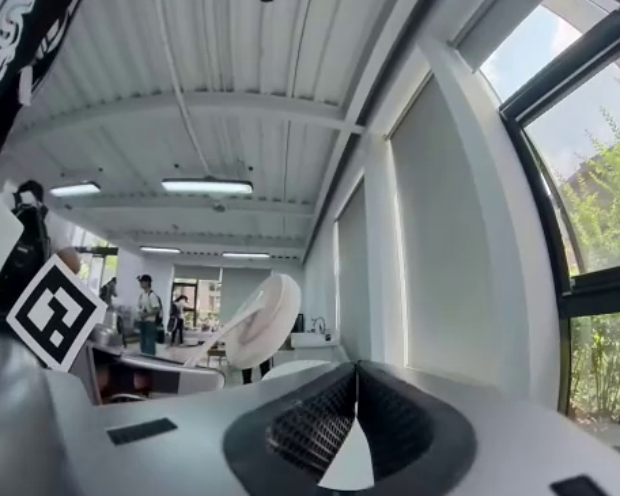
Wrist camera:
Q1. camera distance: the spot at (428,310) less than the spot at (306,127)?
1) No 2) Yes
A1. 2) Yes

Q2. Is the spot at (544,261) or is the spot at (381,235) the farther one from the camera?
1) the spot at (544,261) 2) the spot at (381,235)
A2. 2) the spot at (381,235)

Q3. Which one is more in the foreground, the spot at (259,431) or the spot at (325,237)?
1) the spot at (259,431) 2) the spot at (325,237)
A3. 1) the spot at (259,431)

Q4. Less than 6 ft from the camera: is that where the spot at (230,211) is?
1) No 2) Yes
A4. 1) No

